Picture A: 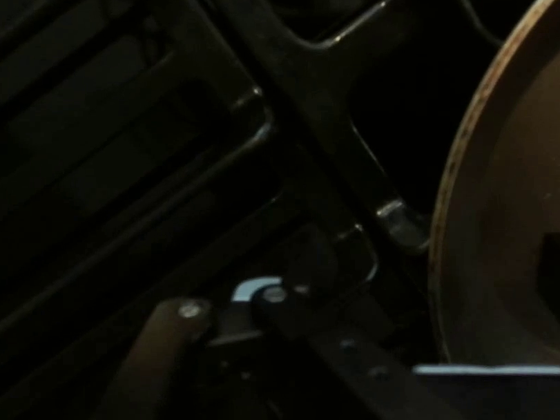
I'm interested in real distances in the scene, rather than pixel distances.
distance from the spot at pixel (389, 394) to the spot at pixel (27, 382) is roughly 19 cm
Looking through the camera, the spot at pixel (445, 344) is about 14 cm away.
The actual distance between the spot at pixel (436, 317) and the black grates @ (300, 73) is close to 10 cm.
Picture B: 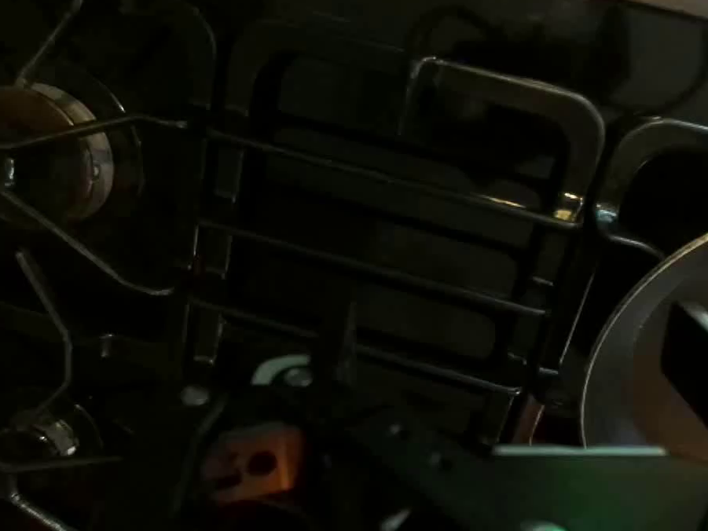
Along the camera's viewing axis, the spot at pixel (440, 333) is 35 cm out.
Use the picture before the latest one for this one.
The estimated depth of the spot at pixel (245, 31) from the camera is 17 cm.
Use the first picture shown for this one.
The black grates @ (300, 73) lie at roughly 18 cm from the camera.
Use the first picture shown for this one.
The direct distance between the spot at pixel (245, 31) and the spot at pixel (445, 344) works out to 12 cm.
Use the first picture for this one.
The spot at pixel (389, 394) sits 8 cm from the camera.
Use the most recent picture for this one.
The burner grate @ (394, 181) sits 31 cm from the camera.
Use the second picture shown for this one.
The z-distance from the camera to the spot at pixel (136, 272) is 39 cm.
